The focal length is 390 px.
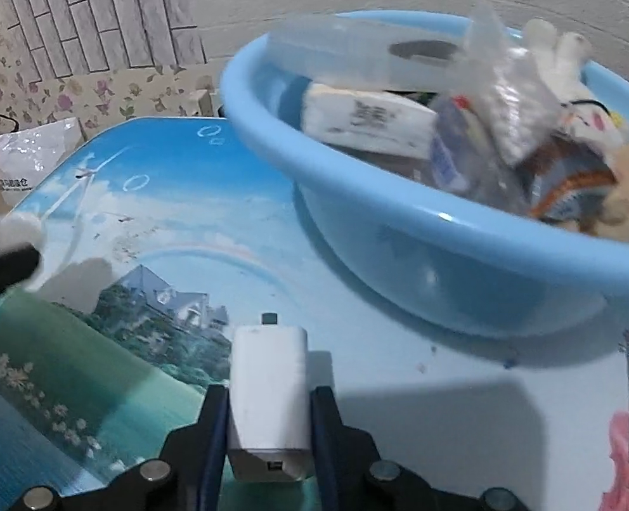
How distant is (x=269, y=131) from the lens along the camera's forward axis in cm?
10.7

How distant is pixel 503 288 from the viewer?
112 millimetres

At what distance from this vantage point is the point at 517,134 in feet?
0.349

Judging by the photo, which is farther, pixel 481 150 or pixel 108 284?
pixel 108 284

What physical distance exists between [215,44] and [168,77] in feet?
0.530

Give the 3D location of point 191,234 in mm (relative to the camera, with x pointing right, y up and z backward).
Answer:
(-73, 13, -222)

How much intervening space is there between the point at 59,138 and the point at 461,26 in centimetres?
112.9

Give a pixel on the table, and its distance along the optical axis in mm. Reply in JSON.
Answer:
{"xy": [496, 425], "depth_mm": 137}

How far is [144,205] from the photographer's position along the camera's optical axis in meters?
0.246

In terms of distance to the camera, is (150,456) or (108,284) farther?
(108,284)

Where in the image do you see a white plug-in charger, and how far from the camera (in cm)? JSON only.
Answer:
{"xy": [269, 393], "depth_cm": 9.4}

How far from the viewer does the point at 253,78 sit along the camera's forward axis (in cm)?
15.4

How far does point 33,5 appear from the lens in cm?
66.6

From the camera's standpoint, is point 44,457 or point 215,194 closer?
point 44,457

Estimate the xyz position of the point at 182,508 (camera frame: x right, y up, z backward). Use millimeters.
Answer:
(-26, -51, -63)

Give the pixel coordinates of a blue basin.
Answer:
[496, 272]

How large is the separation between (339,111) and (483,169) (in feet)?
0.174

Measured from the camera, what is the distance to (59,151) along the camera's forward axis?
950 mm

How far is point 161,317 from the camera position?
18.0 centimetres

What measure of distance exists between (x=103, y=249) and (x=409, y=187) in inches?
8.02
